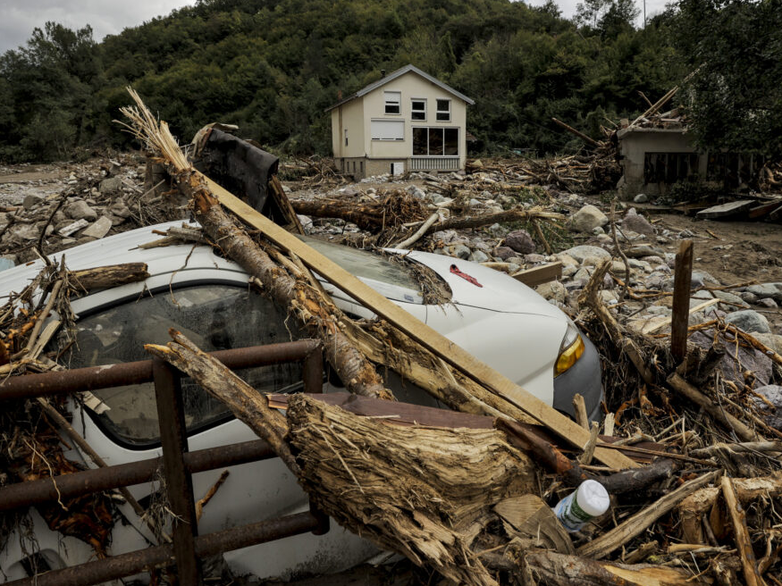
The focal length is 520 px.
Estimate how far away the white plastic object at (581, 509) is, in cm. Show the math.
Endpoints: (561, 524), (605, 487)
True size ≈ 20.8 cm
Size in pixels = sqrt((605 - 561)^2 + (524 - 487)^2) = 57 px
Depth = focal length * true size / size in pixels = 520 * 20.8 / 57 = 189.8 cm
